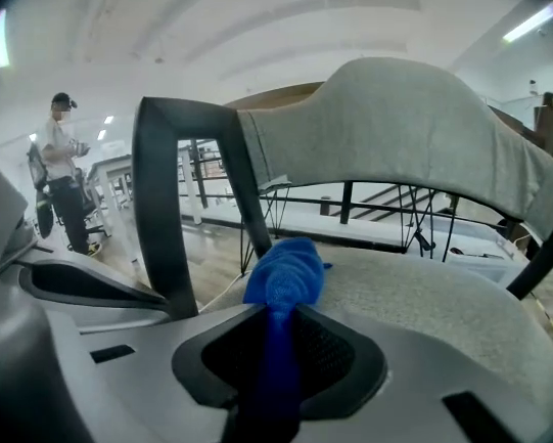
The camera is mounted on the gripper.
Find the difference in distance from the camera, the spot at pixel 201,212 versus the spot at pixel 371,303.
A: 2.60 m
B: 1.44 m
B
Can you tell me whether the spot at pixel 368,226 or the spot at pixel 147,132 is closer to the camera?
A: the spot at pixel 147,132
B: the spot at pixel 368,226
A
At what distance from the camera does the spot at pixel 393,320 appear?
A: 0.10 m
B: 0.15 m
A
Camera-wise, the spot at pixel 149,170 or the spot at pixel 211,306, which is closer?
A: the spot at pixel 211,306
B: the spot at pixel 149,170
B
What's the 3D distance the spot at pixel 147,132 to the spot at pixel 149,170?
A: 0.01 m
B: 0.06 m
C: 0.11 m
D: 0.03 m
D
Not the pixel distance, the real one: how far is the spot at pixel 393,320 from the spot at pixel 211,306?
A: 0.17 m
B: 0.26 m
A
